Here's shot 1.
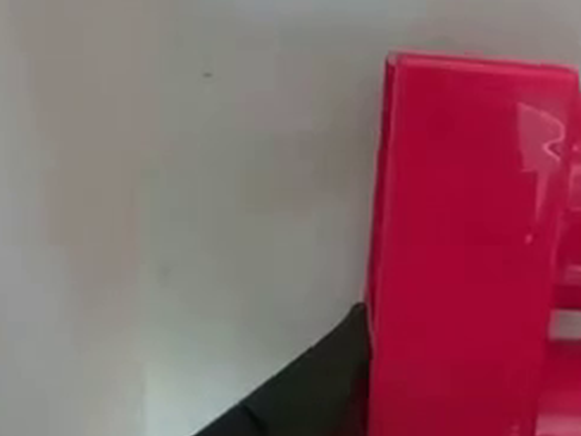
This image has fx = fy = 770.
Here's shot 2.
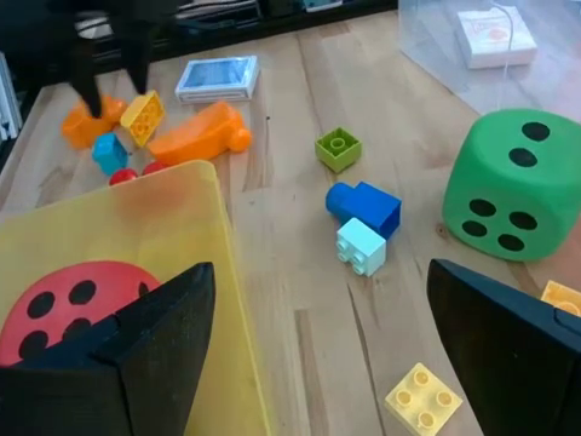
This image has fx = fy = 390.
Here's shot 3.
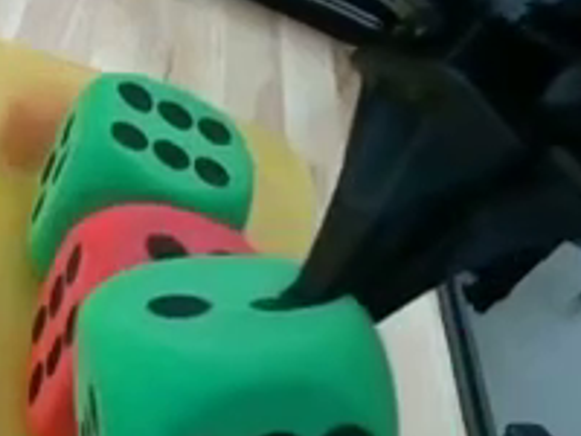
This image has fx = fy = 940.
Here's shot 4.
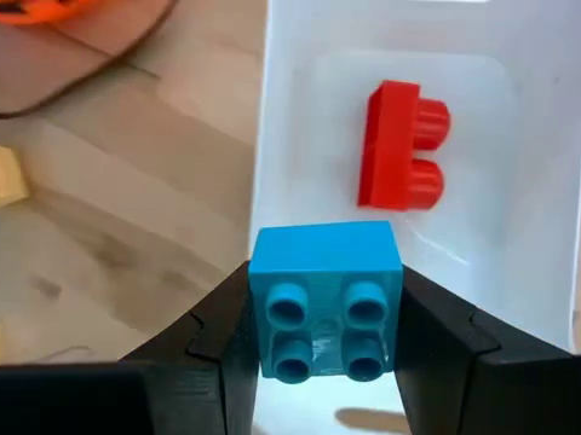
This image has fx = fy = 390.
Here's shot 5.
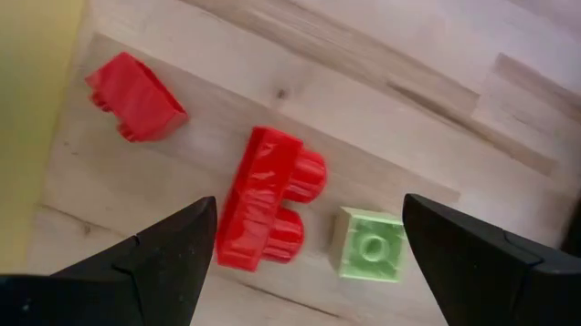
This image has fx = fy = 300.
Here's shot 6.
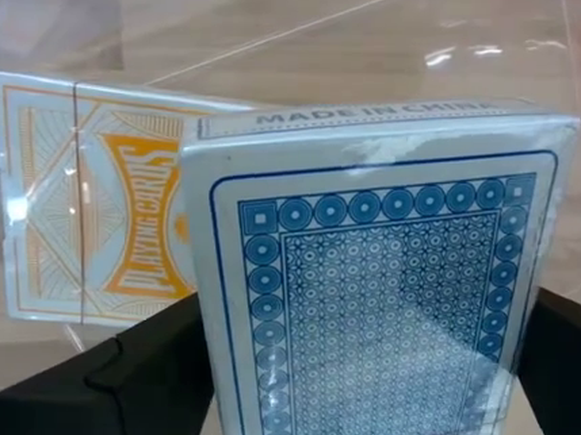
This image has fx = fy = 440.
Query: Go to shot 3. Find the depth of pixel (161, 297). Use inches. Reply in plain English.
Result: The depth is 10.5 in.
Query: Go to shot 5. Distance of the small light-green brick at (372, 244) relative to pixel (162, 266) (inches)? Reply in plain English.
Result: Straight line: 4.4 in.
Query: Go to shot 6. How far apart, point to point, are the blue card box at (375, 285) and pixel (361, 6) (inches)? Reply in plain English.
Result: Approximately 3.4 in.
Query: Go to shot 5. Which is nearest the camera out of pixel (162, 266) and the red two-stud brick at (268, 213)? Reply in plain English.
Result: Pixel (162, 266) is nearer the lens.
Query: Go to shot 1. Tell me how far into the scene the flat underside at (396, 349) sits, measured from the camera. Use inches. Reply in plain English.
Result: 3.2 in from the camera.
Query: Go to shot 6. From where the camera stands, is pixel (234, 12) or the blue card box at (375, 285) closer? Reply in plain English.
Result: The blue card box at (375, 285), by the look of it.
